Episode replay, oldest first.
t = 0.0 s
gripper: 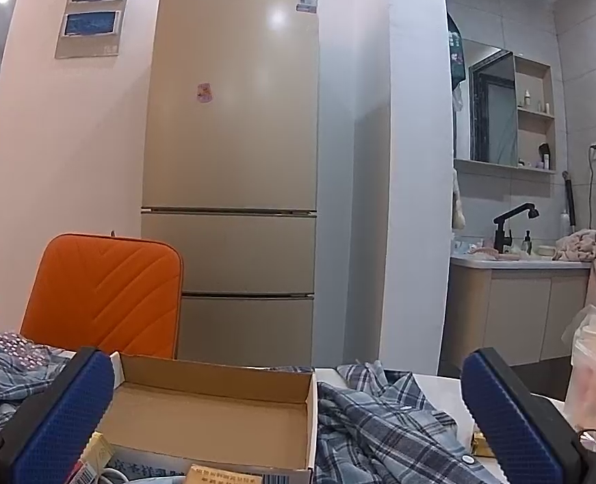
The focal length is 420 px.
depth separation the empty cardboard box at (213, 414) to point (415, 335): 0.96 metres
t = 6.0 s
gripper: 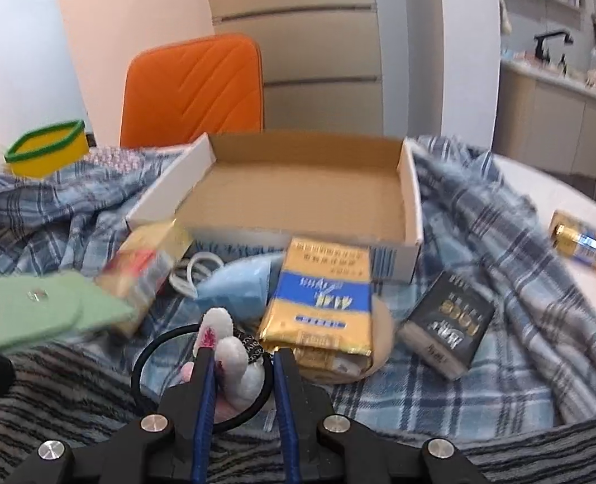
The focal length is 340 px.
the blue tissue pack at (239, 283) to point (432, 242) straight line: 0.18 metres
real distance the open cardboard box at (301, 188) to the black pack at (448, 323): 0.22 metres
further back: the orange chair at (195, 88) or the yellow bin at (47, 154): the orange chair
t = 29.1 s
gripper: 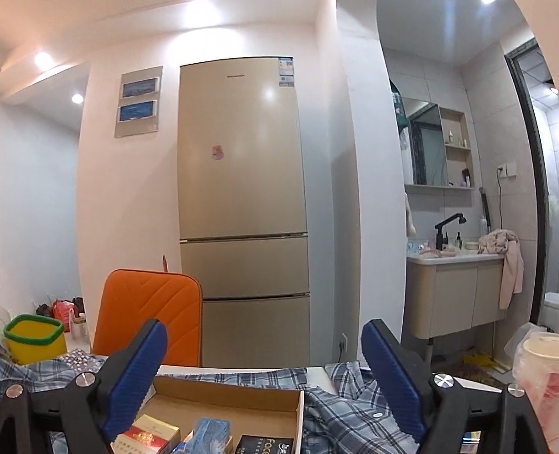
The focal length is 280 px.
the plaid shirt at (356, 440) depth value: 0.24 metres
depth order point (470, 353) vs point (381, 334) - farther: point (470, 353)
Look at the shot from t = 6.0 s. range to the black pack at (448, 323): 0.19 metres
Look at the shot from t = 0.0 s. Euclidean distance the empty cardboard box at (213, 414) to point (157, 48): 1.11 metres
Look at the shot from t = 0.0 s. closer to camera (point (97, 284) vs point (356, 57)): point (97, 284)
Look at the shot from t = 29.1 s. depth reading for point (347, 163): 1.35 metres
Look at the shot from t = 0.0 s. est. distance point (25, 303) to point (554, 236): 2.58 metres
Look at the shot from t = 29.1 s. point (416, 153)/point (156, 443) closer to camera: point (156, 443)
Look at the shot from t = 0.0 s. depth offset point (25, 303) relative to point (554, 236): -0.29 metres
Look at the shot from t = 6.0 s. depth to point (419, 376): 0.18 metres
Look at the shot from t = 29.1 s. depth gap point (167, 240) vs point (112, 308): 0.96 metres
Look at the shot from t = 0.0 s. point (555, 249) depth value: 1.65 metres
